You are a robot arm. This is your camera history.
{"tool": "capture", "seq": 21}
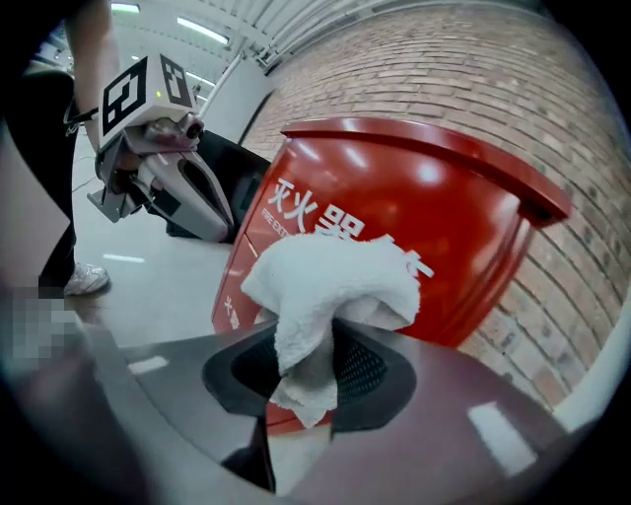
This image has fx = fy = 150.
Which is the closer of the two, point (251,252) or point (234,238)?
Should be point (251,252).
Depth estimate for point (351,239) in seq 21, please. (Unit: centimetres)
It's 12 cm away.
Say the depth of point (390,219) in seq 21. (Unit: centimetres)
I'd estimate 10 cm.
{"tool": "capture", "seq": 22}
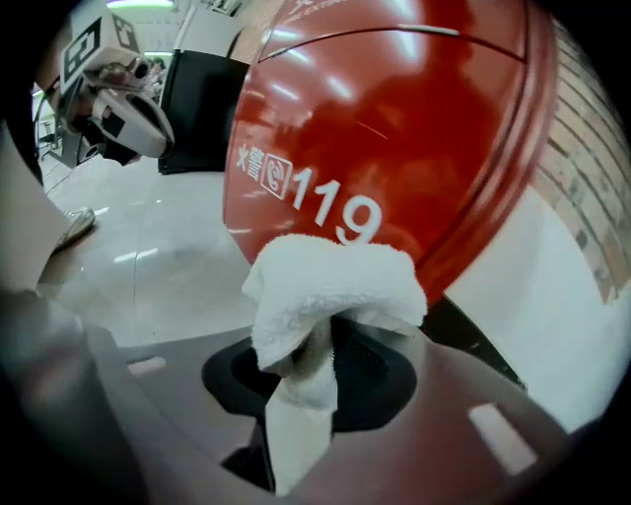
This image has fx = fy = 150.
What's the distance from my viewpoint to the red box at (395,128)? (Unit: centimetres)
Somewhere near 6 cm.
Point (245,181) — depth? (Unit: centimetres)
Roughly 19 cm.
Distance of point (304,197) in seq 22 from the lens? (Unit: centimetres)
The depth is 12 cm.
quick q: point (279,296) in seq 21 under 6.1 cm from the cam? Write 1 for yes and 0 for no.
0
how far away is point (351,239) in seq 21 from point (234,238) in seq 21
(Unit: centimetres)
79 cm
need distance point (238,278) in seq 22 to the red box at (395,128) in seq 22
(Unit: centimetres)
Looks like 24 cm.
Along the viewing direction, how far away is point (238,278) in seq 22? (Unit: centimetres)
Somewhere near 21 cm.
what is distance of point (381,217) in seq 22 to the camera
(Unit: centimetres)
It's roughly 8 cm from the lens.
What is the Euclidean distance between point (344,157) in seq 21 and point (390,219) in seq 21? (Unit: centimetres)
9 cm or so.
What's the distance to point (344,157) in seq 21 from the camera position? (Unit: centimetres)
That's 14 cm.
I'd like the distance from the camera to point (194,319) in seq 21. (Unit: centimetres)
Estimated at 34 cm.
